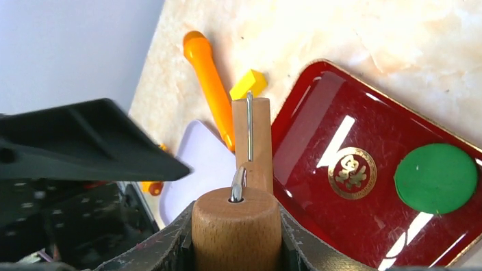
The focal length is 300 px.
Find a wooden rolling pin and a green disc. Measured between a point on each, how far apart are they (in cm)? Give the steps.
Wooden rolling pin: pixel (236, 225), depth ≈ 9.8 cm
Green disc: pixel (436, 173), depth ≈ 25.1 cm
Offset across the image ≈ 16.6 cm
Depth offset = 25.1 - 9.8 = 15.3 cm
Distance = sqrt(offset across the image^2 + depth offset^2) = sqrt(16.6^2 + 15.3^2) = 22.6 cm
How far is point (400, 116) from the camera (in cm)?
28.2
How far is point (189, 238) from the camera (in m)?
0.104
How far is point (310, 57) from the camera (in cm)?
36.9
